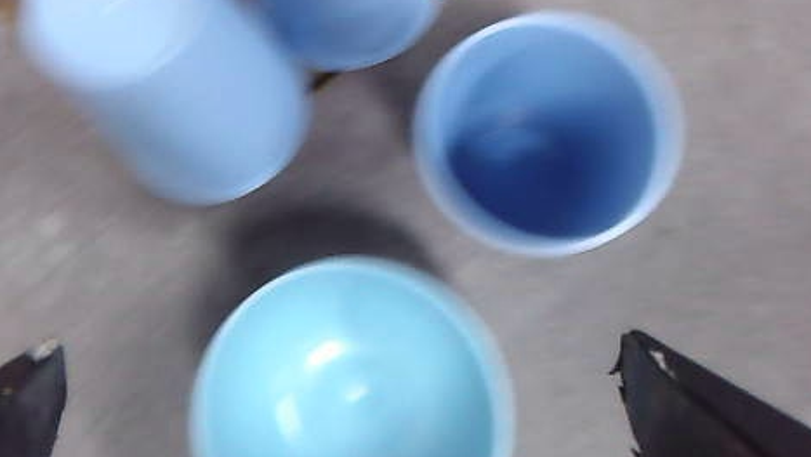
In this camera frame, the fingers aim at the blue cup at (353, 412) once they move down.
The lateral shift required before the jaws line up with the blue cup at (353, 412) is 3 mm to the right.
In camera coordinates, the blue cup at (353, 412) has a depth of 347 mm.
